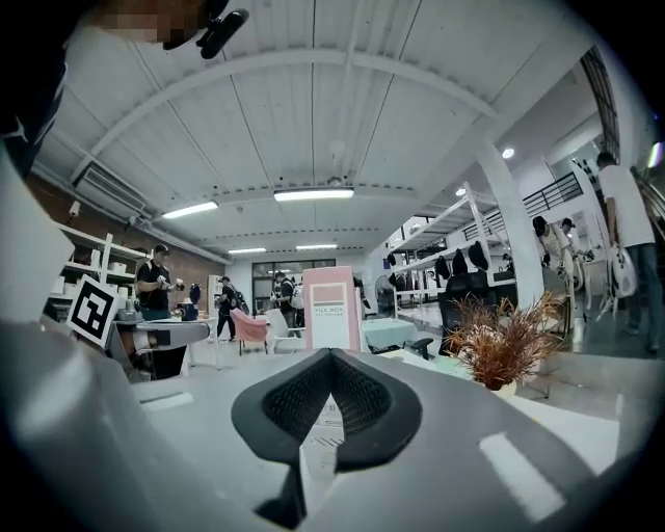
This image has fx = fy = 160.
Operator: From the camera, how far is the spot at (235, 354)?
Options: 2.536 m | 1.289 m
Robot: 2.536 m
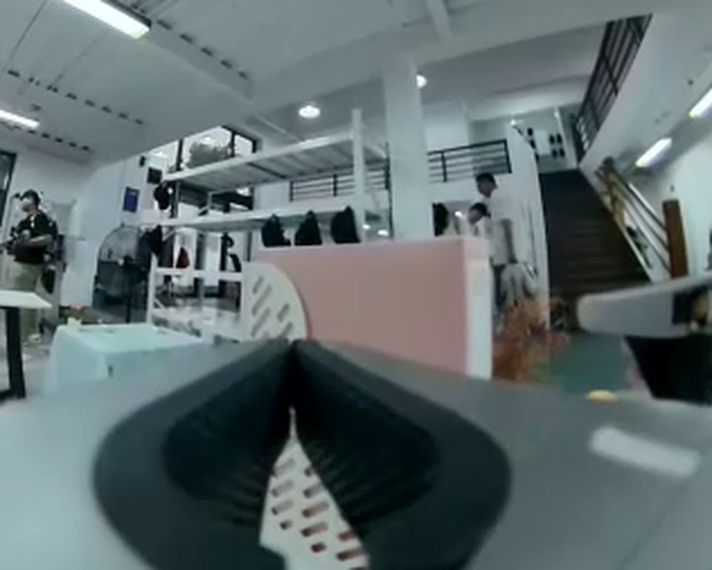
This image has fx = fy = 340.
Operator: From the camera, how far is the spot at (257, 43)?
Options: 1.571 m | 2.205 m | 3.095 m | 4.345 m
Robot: 2.205 m
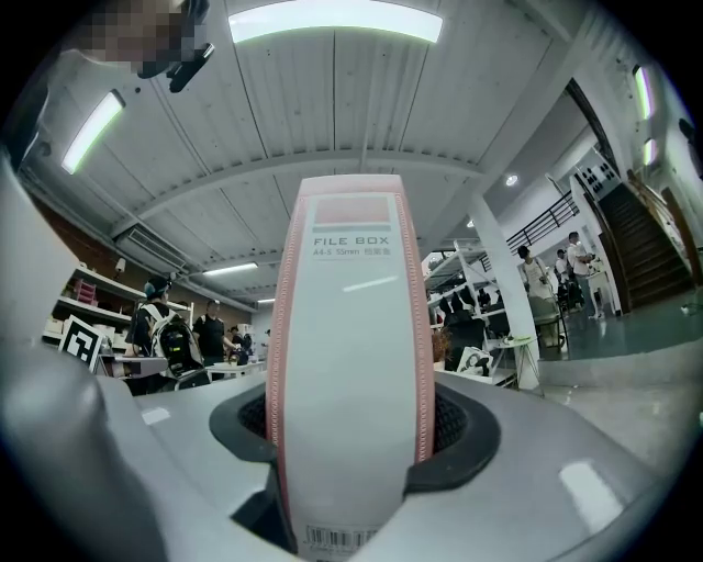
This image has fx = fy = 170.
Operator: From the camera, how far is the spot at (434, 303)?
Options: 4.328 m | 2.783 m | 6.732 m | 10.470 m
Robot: 2.783 m
